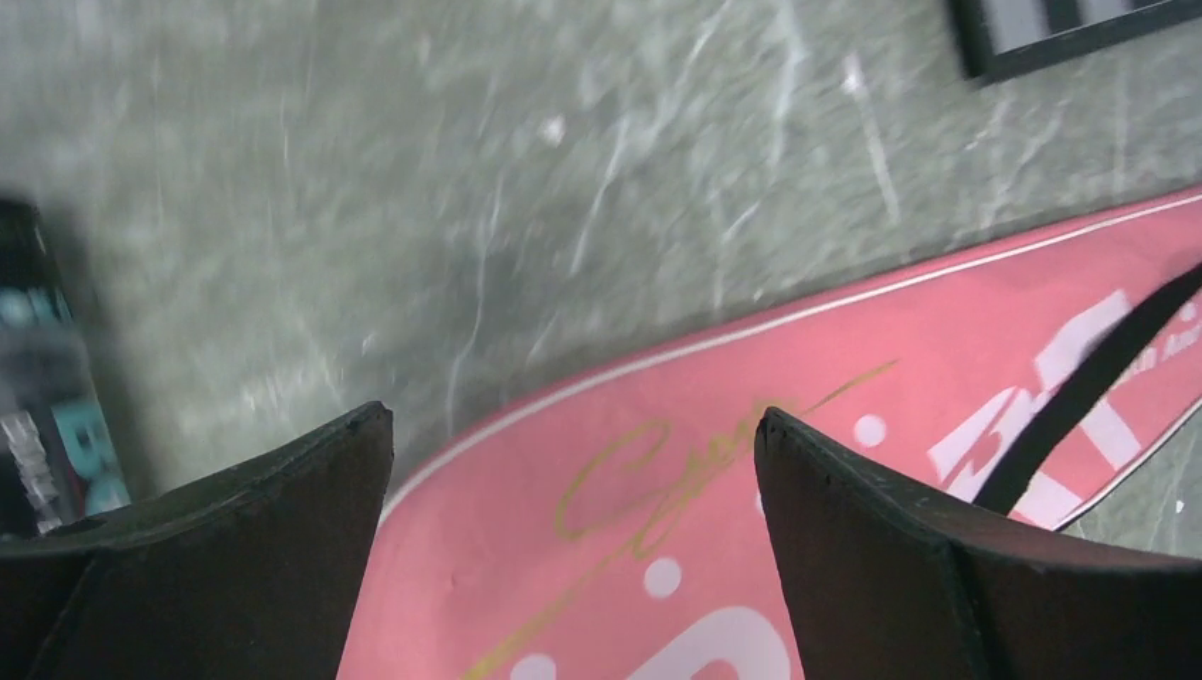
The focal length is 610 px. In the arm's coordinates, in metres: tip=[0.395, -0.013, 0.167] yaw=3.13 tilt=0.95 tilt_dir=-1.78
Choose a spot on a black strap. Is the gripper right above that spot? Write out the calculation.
Black strap: pixel (1133, 333)
Where the gripper would land: (505, 389)
Error right in the picture ≈ 0.362 m
Error up in the picture ≈ 0.035 m
Picture right, in the arm's axes = (cos(yaw), sin(yaw)) = (cos(3.13), sin(3.13)) = (-1.000, 0.012)
Picture up, in the arm's axes = (-sin(yaw), cos(yaw)) = (-0.012, -1.000)
Move = error right * picture right + error up * picture up = 0.362 * (-1.000, 0.012) + 0.035 * (-0.012, -1.000) = (-0.362, -0.031) m
New position = tip + move = (0.395, -0.013) + (-0.362, -0.031) = (0.033, -0.044) m
Length of the move = sqrt((-0.362)^2 + (-0.031)^2) = 0.363 m
Lined up (within 0.02 m)? 0.363 >= 0.02, so no
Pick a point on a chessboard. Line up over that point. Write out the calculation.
Chessboard: pixel (1019, 34)
Where the gripper would land: (505, 389)
Error right in the picture ≈ 0.289 m
Error up in the picture ≈ 0.207 m
Picture right, in the arm's axes = (cos(yaw), sin(yaw)) = (cos(3.13), sin(3.13)) = (-1.000, 0.012)
Picture up, in the arm's axes = (-sin(yaw), cos(yaw)) = (-0.012, -1.000)
Move = error right * picture right + error up * picture up = 0.289 * (-1.000, 0.012) + 0.207 * (-0.012, -1.000) = (-0.291, -0.204) m
New position = tip + move = (0.395, -0.013) + (-0.291, -0.204) = (0.104, -0.217) m
Length of the move = sqrt((-0.291)^2 + (-0.204)^2) = 0.355 m
Already lined up (within 0.02 m)? 0.355 >= 0.02, so no
